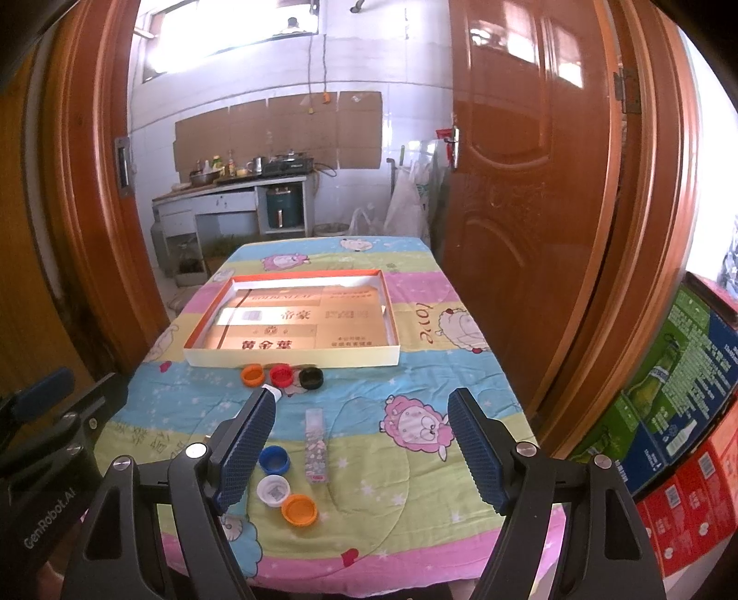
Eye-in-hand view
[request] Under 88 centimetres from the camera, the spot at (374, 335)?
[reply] Yes.
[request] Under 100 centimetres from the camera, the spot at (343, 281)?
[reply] Yes.
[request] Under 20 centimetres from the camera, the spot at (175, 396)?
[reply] No.
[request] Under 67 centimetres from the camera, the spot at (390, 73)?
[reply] No.
